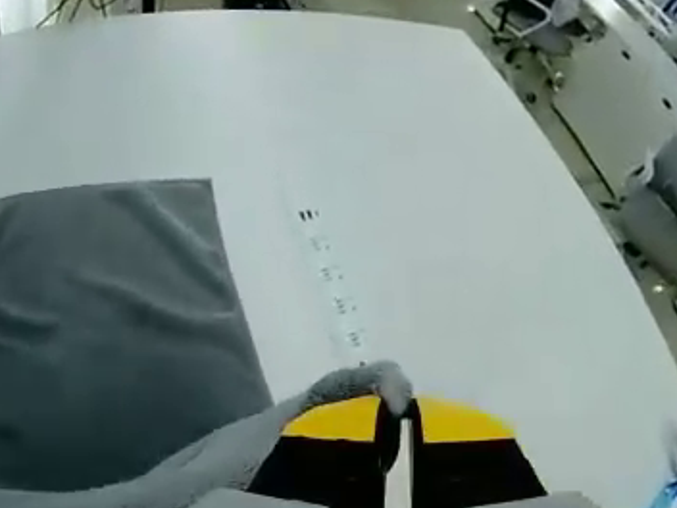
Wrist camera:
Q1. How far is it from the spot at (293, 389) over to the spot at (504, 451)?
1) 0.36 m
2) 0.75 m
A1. 1

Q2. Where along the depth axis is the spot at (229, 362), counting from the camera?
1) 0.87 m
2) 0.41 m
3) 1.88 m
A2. 2

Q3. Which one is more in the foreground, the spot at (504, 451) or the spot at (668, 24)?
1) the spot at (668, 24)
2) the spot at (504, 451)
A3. 2

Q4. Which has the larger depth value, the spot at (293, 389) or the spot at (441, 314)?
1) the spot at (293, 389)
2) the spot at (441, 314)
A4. 2

